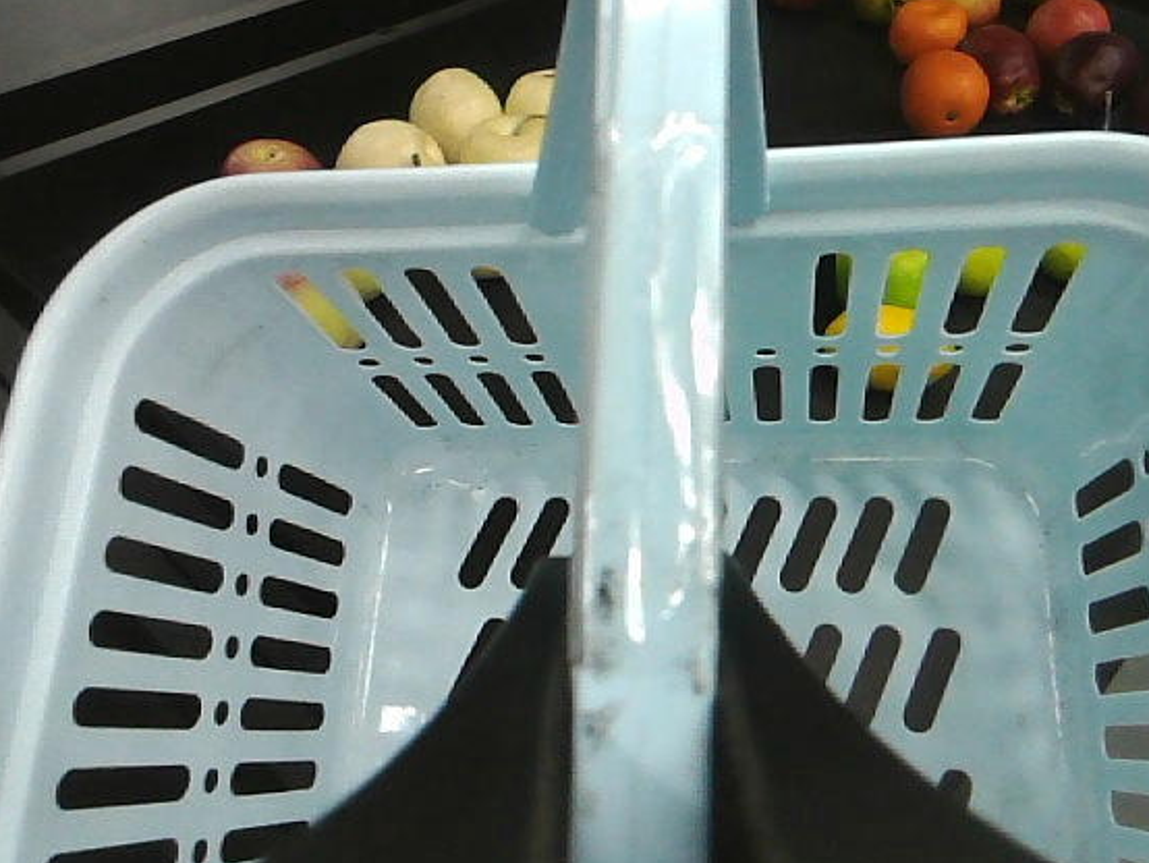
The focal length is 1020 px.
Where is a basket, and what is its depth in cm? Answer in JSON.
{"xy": [1038, 554], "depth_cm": 31.4}
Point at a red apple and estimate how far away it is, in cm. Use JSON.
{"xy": [258, 154], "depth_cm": 73.2}
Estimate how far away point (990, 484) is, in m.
0.32
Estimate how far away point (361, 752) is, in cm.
32.0
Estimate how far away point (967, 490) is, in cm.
32.4
